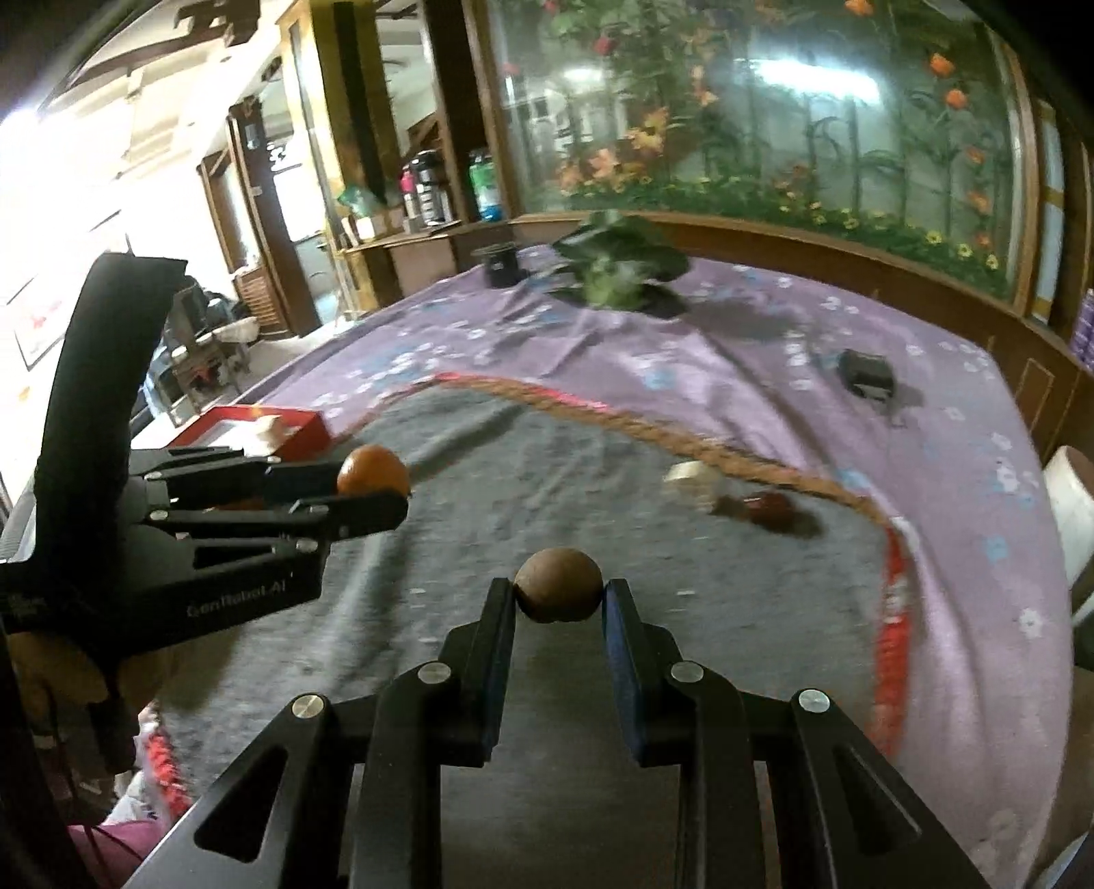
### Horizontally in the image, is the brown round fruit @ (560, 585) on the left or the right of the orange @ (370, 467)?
Right.

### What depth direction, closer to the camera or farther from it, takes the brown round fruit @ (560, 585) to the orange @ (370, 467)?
Farther.

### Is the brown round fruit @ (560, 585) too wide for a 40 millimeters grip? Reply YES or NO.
NO.

